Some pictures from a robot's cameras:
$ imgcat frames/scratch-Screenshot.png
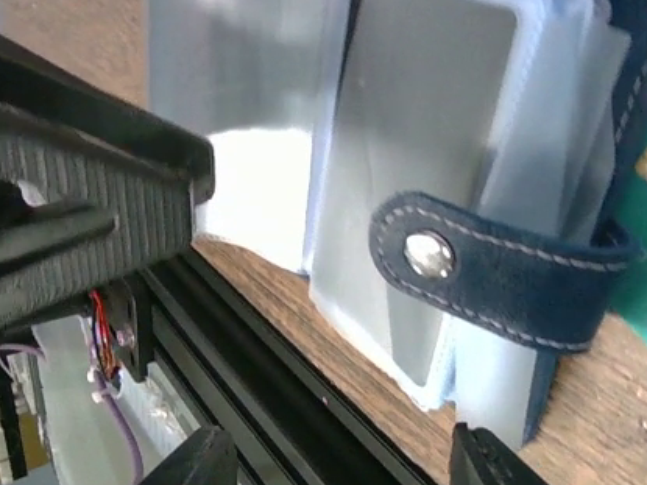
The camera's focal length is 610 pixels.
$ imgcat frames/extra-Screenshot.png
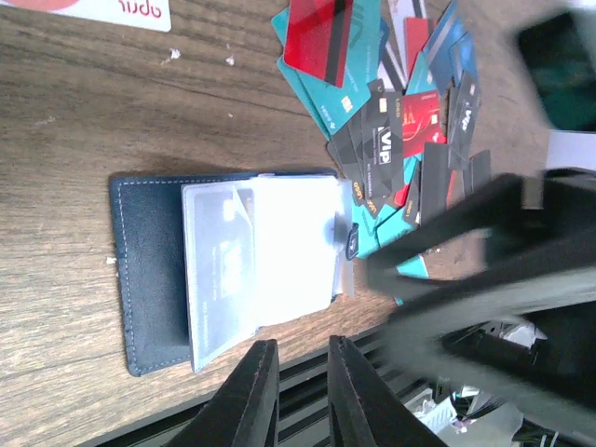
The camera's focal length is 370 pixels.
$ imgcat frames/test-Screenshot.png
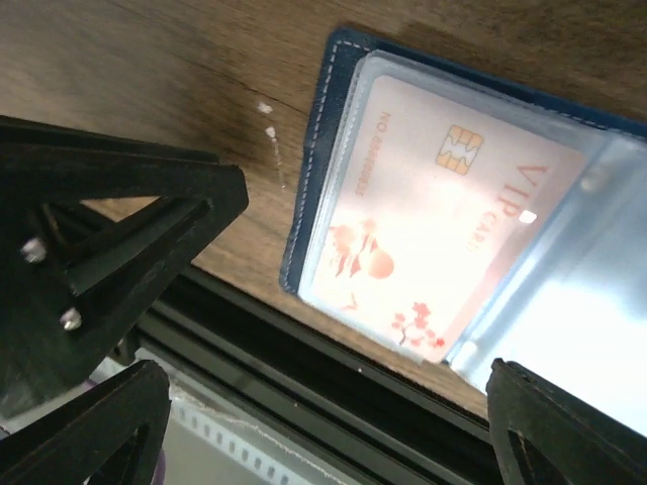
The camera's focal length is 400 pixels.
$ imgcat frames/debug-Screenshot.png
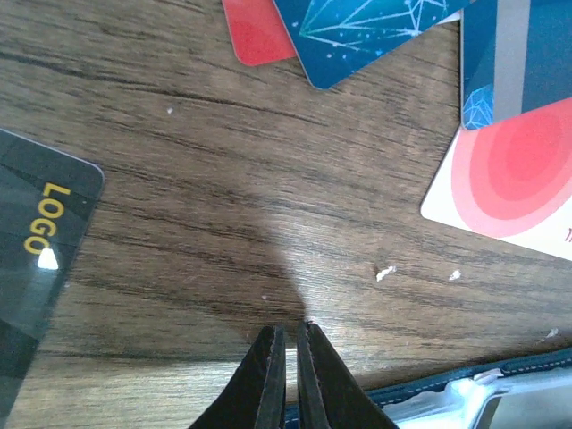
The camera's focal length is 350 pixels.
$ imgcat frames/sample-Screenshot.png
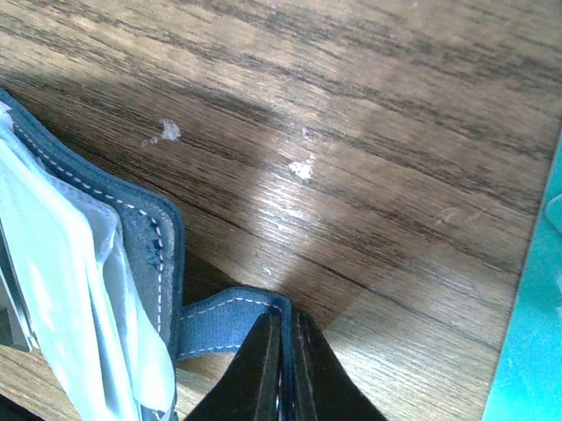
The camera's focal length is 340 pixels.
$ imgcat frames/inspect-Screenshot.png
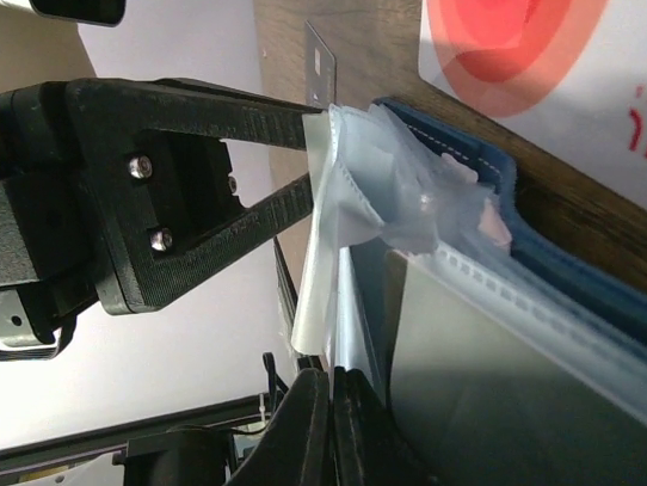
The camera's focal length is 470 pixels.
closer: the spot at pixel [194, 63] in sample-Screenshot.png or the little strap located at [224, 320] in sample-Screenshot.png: spot at pixel [194, 63] in sample-Screenshot.png
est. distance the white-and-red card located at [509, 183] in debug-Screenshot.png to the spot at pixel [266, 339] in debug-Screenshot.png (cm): 7.9
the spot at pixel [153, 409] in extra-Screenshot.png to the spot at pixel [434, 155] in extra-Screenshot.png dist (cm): 32.4
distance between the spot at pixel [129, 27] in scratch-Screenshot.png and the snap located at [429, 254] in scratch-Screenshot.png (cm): 24.1
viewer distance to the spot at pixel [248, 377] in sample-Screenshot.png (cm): 6.0
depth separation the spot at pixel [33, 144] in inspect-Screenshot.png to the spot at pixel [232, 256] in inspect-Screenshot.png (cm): 2.1
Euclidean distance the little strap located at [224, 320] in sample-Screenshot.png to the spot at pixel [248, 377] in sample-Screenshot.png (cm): 3.8
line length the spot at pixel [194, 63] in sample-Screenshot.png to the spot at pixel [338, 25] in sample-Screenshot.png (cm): 3.1
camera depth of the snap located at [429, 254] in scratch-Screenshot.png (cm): 11.2
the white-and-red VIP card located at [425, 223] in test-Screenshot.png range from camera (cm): 11.6
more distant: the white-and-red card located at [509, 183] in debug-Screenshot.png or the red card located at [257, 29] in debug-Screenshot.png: white-and-red card
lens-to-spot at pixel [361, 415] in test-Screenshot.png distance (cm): 20.1
